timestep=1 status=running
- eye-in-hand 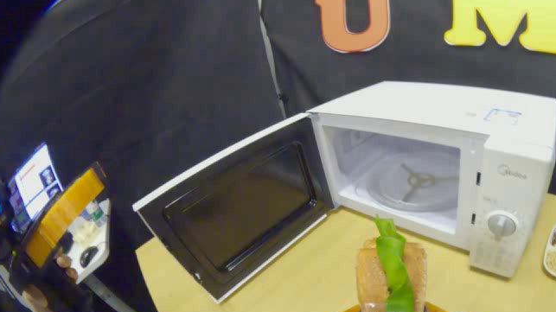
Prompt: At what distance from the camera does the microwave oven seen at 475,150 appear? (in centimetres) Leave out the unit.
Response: 29.1

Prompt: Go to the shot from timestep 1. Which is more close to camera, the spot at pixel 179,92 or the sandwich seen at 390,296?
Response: sandwich seen at 390,296

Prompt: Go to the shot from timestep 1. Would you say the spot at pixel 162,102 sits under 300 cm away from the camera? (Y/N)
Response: Y

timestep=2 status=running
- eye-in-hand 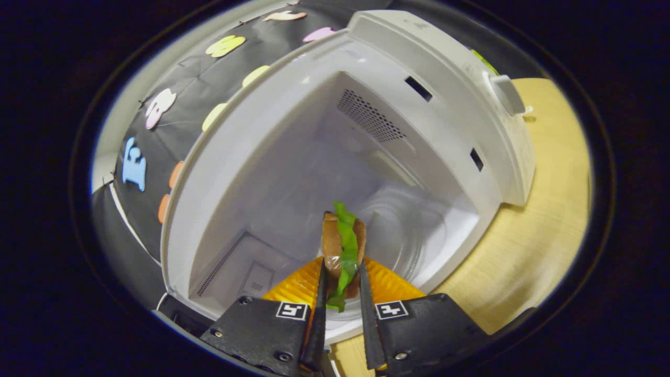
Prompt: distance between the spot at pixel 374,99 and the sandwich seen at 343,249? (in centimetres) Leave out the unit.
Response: 12.2

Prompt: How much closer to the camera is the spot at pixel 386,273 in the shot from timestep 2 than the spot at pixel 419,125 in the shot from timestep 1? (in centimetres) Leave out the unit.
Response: 25.8

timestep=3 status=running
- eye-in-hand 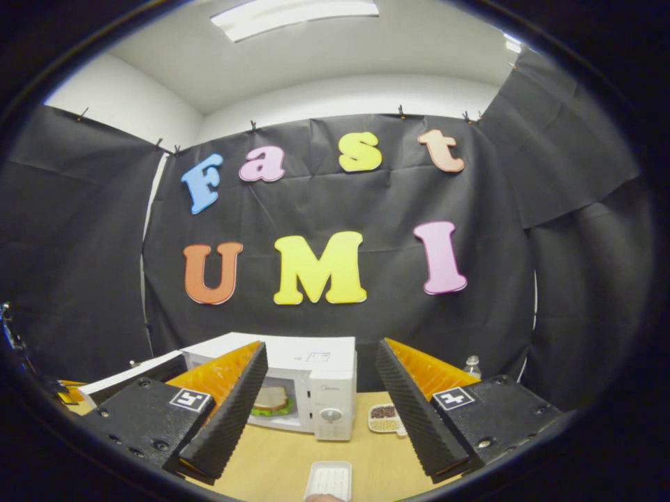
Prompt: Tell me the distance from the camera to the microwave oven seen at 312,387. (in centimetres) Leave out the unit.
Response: 36.1

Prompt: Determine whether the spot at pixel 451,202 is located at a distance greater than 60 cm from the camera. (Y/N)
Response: Y

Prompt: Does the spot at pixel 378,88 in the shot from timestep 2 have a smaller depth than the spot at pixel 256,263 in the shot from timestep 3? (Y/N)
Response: Y

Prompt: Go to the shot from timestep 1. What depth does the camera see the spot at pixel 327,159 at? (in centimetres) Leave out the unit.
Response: 58.5

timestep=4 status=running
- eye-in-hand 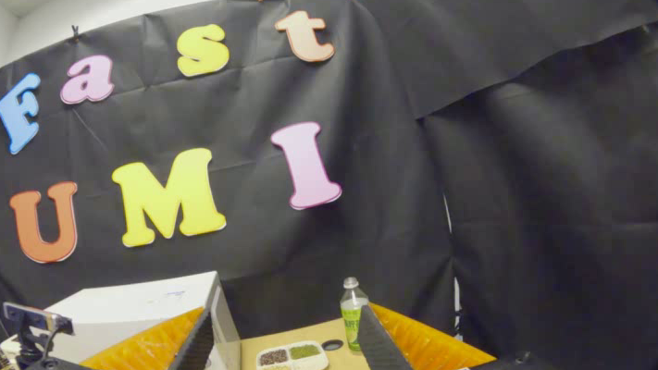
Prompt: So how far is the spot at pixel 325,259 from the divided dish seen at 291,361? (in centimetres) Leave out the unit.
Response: 40.5

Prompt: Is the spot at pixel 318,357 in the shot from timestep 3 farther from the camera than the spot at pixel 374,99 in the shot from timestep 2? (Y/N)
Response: Y

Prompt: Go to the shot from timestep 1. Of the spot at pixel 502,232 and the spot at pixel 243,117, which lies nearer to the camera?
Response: spot at pixel 502,232

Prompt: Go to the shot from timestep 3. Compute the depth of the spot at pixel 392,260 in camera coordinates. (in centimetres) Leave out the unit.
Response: 83.6

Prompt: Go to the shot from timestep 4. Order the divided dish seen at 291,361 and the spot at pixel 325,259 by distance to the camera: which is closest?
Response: divided dish seen at 291,361

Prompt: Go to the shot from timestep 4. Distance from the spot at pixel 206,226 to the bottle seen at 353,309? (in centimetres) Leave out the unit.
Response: 55.4

